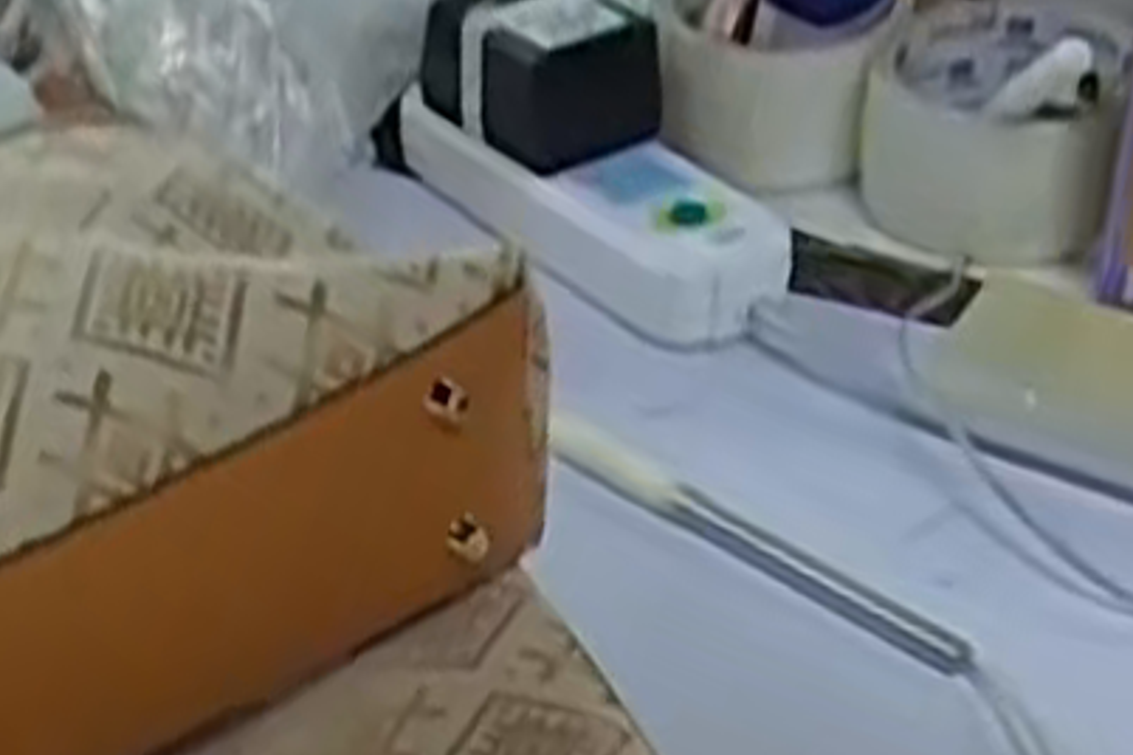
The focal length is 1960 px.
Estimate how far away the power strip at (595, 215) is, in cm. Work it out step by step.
Edge pixels: (413, 82), (777, 299)
Real size ~ 14.6 cm
Size in pixels = sqrt((777 - 413)**2 + (299 - 82)**2) = 424 px
Depth = focal length * real size / size in pixels = 1960 * 14.6 / 424 = 67.5 cm
